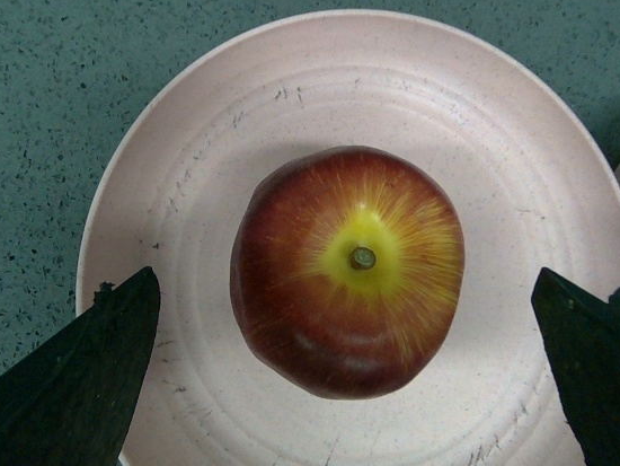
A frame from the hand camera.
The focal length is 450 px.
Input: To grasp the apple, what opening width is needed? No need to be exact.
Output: 65 mm
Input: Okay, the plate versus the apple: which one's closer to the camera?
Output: The apple
